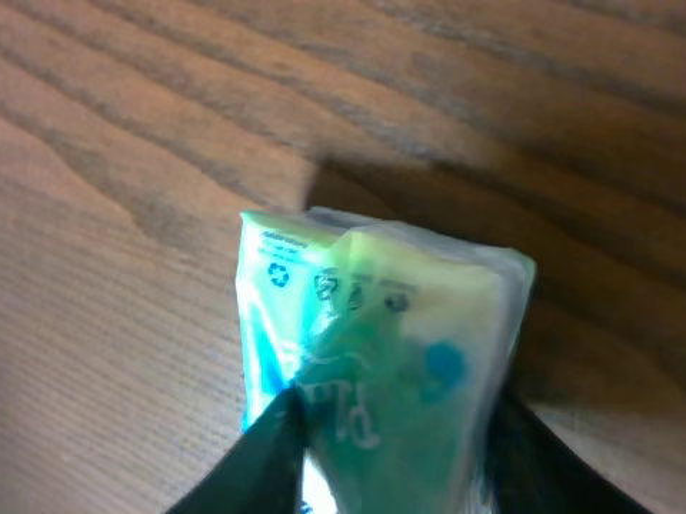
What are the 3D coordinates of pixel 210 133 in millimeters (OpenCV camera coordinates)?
(-30, -29, 109)

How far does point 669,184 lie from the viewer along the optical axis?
0.079 metres

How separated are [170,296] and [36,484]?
0.092m

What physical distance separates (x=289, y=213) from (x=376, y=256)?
0.031m

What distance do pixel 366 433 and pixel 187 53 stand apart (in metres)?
0.090

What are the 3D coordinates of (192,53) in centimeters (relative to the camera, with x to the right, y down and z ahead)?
(-3.4, -4.6, 10.7)

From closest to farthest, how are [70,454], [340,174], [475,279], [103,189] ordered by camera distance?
[475,279] → [340,174] → [103,189] → [70,454]

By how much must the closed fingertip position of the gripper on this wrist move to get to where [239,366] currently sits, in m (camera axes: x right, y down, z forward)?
(-0.034, -0.007, 0.025)

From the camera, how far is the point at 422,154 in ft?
0.305

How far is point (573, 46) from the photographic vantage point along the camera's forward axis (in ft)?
0.262

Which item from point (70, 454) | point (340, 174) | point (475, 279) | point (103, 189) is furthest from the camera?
point (70, 454)

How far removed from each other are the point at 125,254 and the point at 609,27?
4.77 inches

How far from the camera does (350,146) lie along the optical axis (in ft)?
0.322

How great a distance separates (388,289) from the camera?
3.19 inches

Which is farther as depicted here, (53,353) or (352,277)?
(53,353)

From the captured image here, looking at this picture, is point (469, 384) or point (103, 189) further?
point (103, 189)

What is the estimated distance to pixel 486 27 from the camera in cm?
8.4

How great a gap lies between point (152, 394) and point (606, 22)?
0.454 feet

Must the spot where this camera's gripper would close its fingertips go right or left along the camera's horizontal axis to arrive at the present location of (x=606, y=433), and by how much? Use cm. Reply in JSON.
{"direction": "right", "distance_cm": 4.7}

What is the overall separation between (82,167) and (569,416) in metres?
0.132

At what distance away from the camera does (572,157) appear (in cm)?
8.3

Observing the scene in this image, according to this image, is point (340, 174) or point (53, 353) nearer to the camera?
point (340, 174)

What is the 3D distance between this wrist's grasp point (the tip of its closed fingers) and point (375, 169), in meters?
0.053

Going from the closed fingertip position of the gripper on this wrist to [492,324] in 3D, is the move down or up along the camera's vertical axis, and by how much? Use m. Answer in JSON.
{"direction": "up", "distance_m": 0.023}

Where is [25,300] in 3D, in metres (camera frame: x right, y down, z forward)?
(-0.093, 0.013, 0.143)

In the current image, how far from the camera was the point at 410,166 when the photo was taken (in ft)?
0.310

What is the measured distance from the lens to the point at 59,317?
5.48 inches
